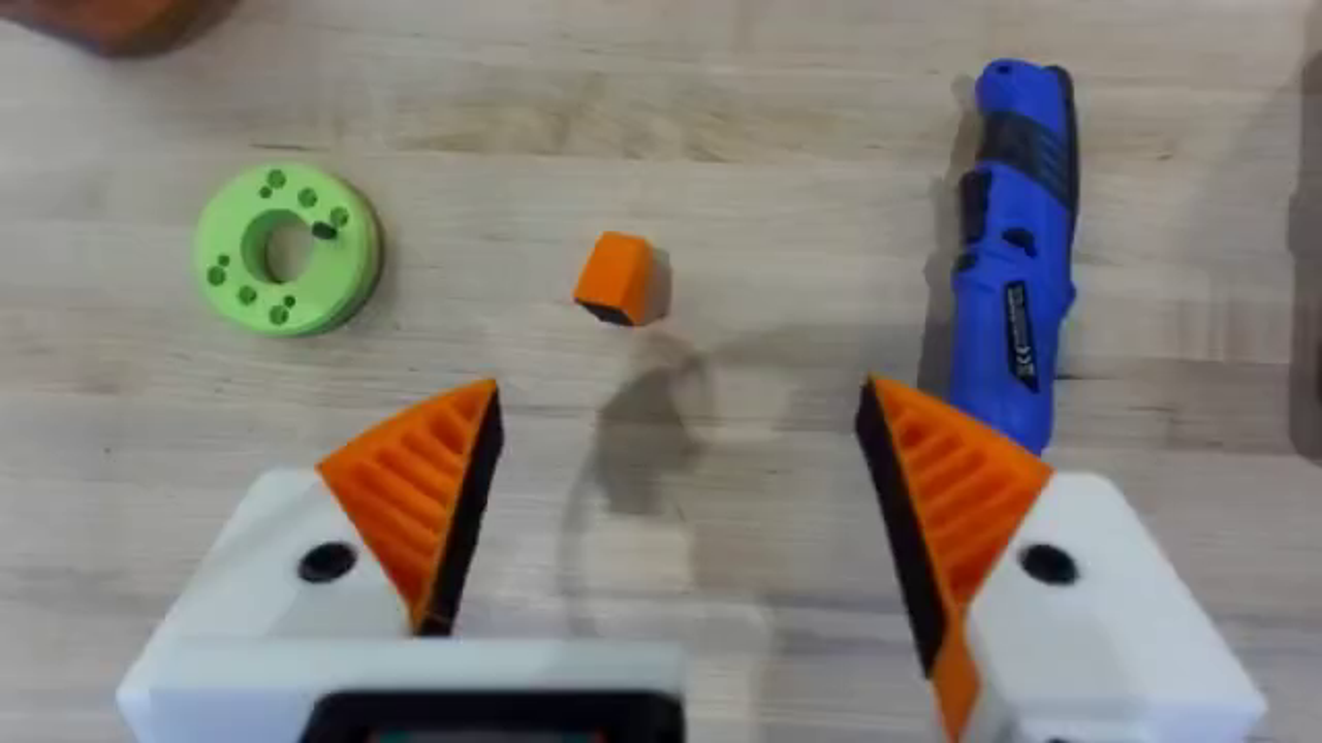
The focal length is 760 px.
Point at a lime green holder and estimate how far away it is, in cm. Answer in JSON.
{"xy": [281, 195], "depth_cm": 37.9}
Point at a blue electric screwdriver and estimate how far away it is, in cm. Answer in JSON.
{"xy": [1021, 184], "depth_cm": 35.1}
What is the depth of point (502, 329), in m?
0.393
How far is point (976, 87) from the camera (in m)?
0.377
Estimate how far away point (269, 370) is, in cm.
39.7
